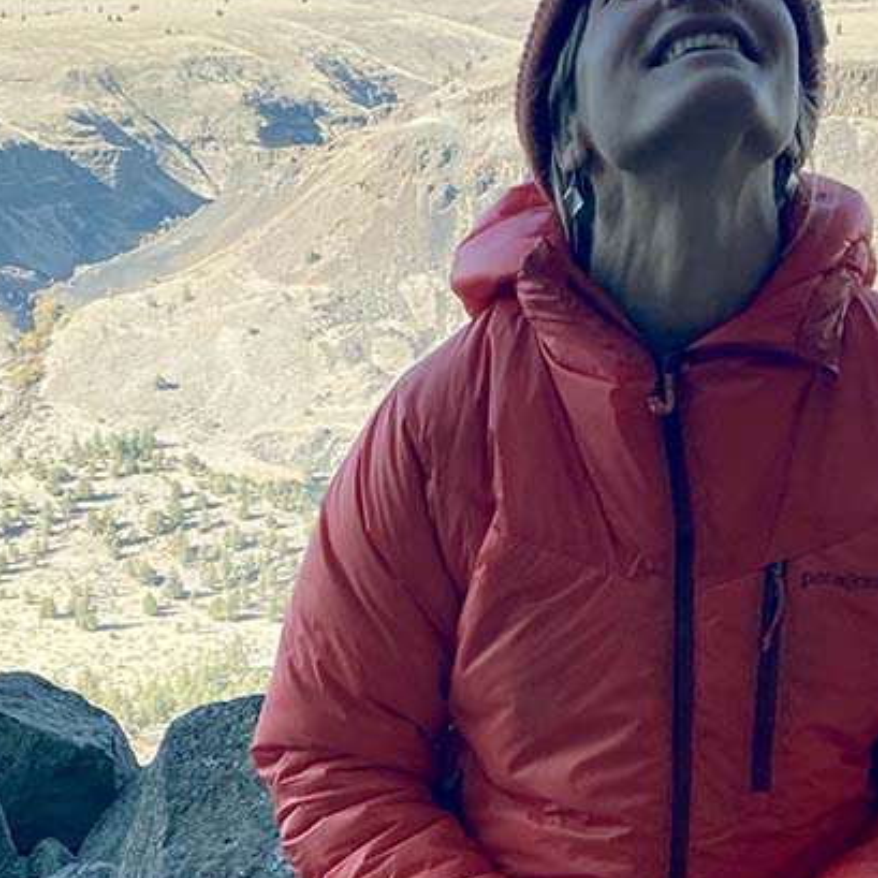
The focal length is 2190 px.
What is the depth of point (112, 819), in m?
8.37
